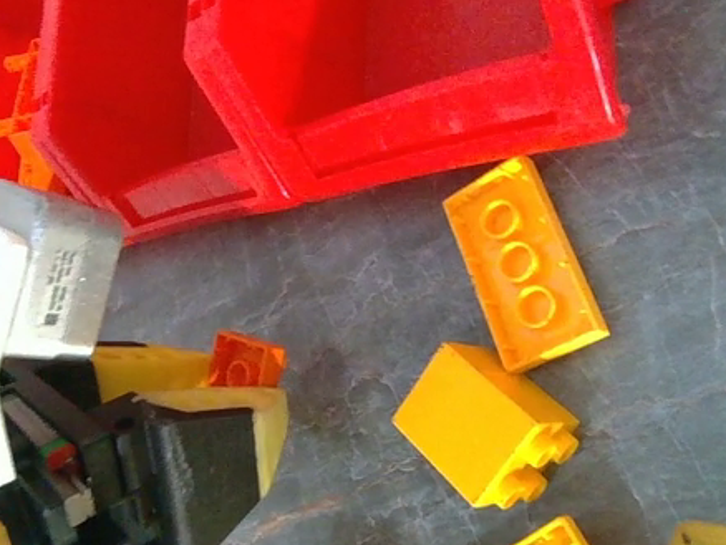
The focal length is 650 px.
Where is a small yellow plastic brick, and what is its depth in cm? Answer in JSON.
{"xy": [534, 294], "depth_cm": 20.1}
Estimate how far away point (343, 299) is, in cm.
26.7
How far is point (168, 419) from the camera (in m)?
0.184
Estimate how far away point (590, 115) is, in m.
0.171
